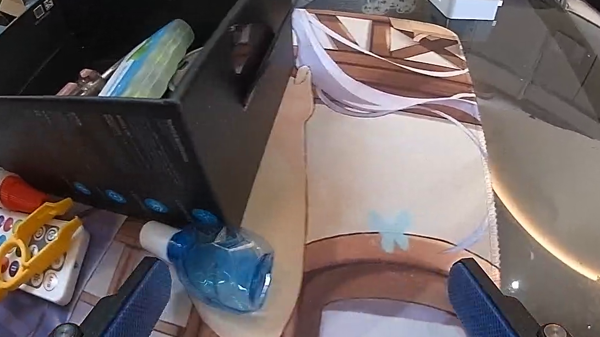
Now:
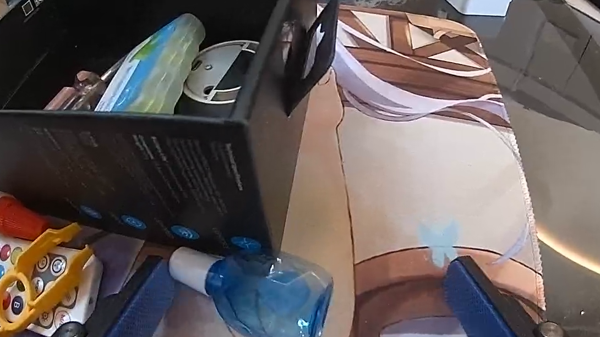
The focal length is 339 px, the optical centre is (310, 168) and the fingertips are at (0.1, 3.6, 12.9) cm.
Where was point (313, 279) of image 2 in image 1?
[255, 248]
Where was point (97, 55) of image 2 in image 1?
[99, 56]
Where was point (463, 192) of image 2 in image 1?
[421, 183]
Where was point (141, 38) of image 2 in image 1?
[138, 41]
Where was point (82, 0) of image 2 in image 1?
[87, 6]
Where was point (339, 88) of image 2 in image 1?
[313, 87]
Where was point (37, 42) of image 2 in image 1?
[47, 42]
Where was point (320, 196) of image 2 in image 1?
[281, 182]
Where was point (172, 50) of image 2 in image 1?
[159, 52]
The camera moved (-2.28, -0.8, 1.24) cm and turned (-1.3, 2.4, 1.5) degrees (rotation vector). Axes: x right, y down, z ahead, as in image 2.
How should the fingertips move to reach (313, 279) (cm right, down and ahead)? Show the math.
Match in image 1: (255, 248)
Lens distortion: small
Without the rotation = (255, 248) rotated by (1.3, -2.4, -1.5) degrees = (243, 242)
Parallax in x = 243 - 313 = -70 px
Pixels from centre = 243 - 310 = -67 px
Depth = (focal length * move right - pixels from centre * move ahead) / parallax = (339 * (-2.28) - (-67) * 1.24) / (-70) = (-772.92 - (-83.08)) / (-70) = -689.84 / (-70) = 9.9 cm
Right of the camera: about 0.1 cm
Down from the camera: about 3.4 cm
From the fingertips = (right, down, depth) - fingertips = (0.1, 3.4, 9.9) - (0.1, 3.6, 12.9) = (0.0, -0.2, -3.0) cm
If I closed now, would that point be between the fingertips? maybe
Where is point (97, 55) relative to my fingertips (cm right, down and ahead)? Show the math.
Match in image 1: (99, 56)
Lens distortion: too large to triangulate
Estimated depth: about 18.6 cm
Right of the camera: about -14.4 cm
Down from the camera: about -7.6 cm
From the fingertips = (right, down, depth) - fingertips = (-14.4, -7.6, 18.6) - (0.1, 3.6, 12.9) = (-14.5, -11.2, 5.7) cm
If I closed now, would that point be between the fingertips? no
